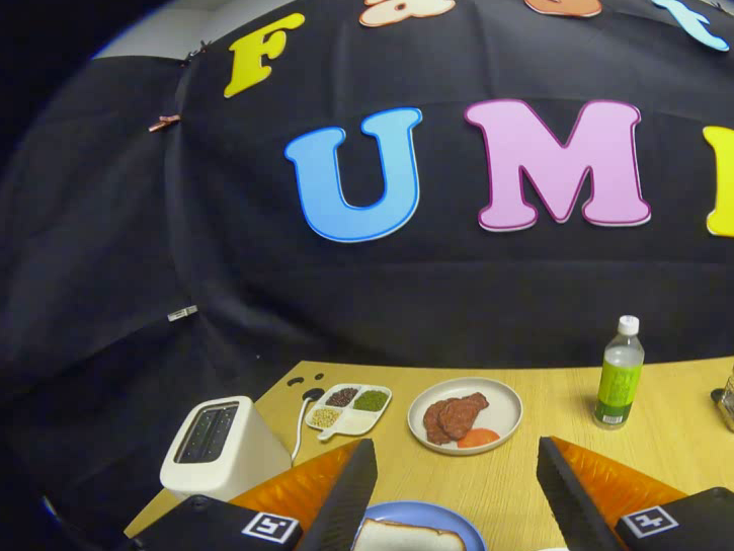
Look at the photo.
Ranking the wooden table at x=694, y=465 and pixel x=619, y=264 by distance from the camera, which comes out farther?
pixel x=619, y=264
Ranking pixel x=514, y=475 and pixel x=349, y=382 by distance from the camera, which comes out farther?
pixel x=349, y=382
Ranking pixel x=681, y=488 and pixel x=307, y=278 by distance from the camera, which comes out farther?
pixel x=307, y=278
